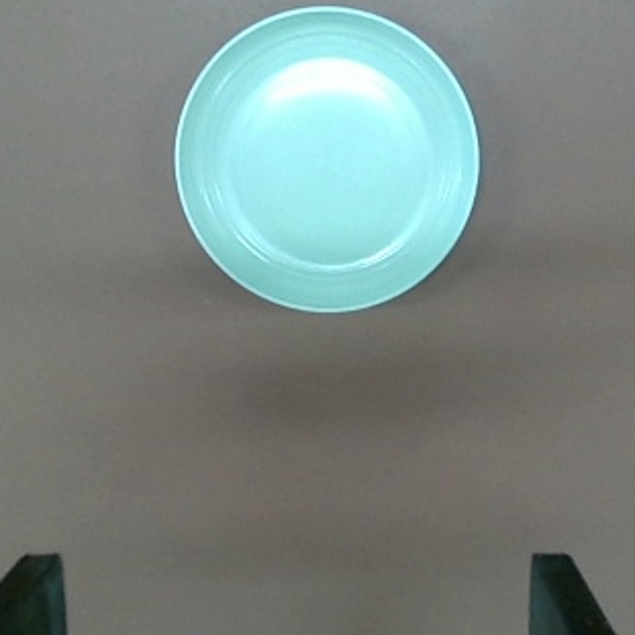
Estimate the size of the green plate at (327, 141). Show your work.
Real size ≈ 19.7 cm
Edges: (259, 294), (395, 24)
Size in pixels = √((395 − 259)² + (294 − 24)²) = 302 px
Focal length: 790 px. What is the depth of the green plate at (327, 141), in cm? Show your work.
Distance from the camera = focal length × real size ÷ size in pixels = 790 × 19.7 ÷ 302 = 51.5 cm
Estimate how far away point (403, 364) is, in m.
0.567
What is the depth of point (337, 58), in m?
0.518
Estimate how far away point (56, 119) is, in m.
0.536
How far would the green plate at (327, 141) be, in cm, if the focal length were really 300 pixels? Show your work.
Distance from the camera = focal length × real size ÷ size in pixels = 300 × 19.7 ÷ 302 = 19.6 cm
